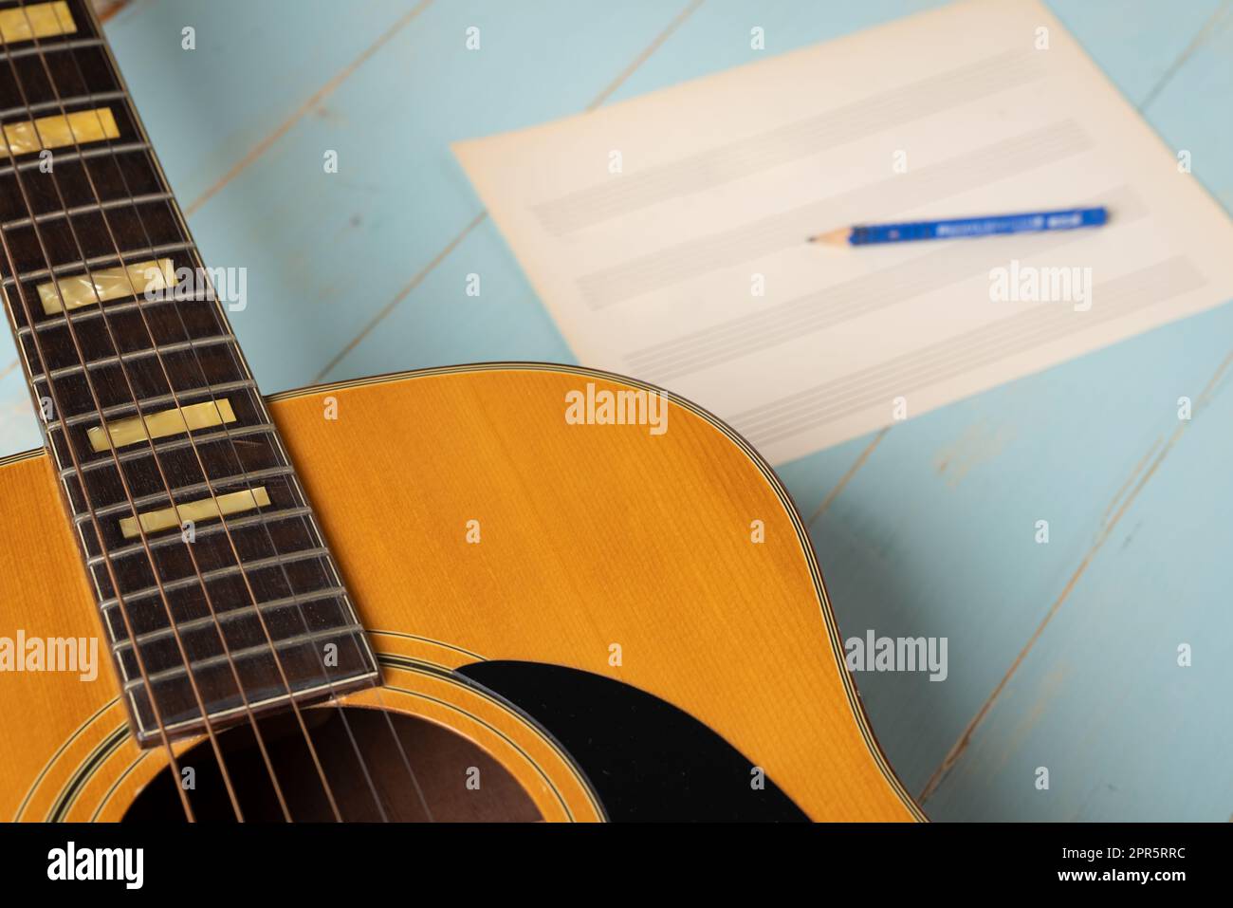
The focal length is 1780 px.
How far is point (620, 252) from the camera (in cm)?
63.3
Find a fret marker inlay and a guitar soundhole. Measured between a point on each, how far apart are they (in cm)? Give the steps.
Fret marker inlay: pixel (195, 510), depth: about 47.4 cm
Guitar soundhole: pixel (343, 770), depth: about 47.8 cm
Offset in the image plane: about 8.0 cm
Depth offset = 47.8 - 47.4 = 0.4 cm
Total distance = sqrt(offset in the image plane^2 + depth offset^2) = sqrt(8.0^2 + 0.4^2) = 8.0 cm
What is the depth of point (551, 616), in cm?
46.7
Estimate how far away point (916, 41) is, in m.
0.693
